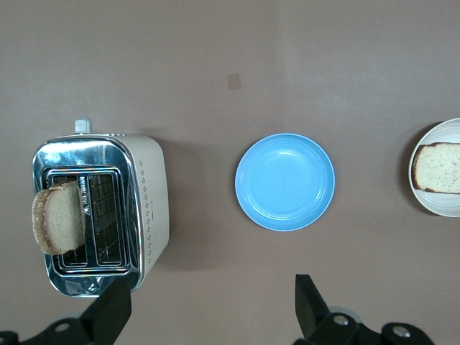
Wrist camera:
Operator: If the robot's rightward approach in the camera view was meant to end in line with the bread slice at pixel [58, 218], which error did it make, overshot or stopped short?
Robot: overshot
Operator: Which side of the bread slice at pixel [58, 218] is its near side to the gripper, right or left, as the camera sees it?
Robot: right
